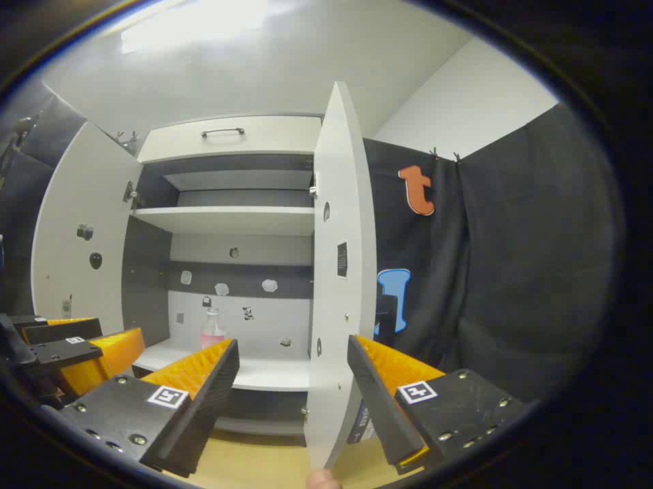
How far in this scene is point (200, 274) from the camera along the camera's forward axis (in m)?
0.635

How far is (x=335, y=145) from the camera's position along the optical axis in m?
0.276

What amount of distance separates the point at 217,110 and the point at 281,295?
1637mm

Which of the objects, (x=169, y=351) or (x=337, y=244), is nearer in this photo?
(x=337, y=244)

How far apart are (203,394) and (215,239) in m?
0.691

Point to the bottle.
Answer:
(211, 329)

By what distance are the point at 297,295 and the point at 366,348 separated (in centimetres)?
63.2

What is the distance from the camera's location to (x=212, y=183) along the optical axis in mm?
596

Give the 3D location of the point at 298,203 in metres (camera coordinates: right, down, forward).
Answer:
(-0.090, -0.158, 0.714)

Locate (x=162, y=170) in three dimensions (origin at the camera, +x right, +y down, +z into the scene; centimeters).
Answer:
(-43.3, -23.7, 43.2)

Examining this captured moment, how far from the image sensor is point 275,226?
22.44 inches

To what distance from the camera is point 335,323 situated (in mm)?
264

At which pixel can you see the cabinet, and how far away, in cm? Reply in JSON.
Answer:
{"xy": [235, 223], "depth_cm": 52.6}

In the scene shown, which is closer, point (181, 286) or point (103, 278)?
point (103, 278)

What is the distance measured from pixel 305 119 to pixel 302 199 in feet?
1.011

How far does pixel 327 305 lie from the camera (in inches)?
12.16

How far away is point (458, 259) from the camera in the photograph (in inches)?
32.34

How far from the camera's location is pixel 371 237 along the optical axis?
20.3 centimetres

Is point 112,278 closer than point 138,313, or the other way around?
point 112,278
